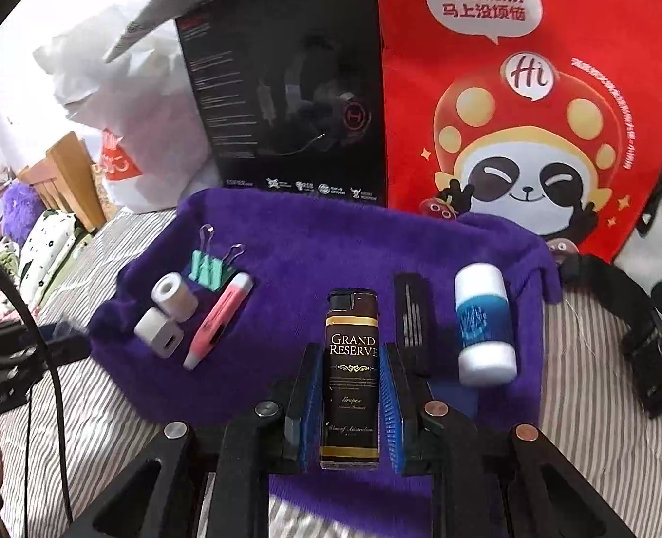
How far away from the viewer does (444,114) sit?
17.9 cm

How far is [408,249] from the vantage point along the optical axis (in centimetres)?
23.2

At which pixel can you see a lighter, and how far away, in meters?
[351, 378], 0.111 meters

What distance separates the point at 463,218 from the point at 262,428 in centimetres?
21.0

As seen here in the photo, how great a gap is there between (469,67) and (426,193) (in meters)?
0.11

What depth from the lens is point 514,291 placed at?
18.4 centimetres

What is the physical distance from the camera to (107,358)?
182 millimetres

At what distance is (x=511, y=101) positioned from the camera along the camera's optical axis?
148 mm

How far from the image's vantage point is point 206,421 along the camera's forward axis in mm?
172

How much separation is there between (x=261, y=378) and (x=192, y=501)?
0.14m

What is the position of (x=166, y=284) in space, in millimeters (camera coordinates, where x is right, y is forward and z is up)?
(-138, 224, -12)

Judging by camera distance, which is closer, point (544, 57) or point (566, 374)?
point (544, 57)

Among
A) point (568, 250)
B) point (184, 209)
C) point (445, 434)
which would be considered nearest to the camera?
point (445, 434)

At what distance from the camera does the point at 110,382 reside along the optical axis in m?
0.20

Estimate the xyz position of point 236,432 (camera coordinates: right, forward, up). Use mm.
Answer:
(-24, 65, -41)

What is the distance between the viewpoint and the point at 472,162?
19.2 centimetres

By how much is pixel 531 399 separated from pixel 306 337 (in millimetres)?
151

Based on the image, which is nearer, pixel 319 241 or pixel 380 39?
pixel 380 39
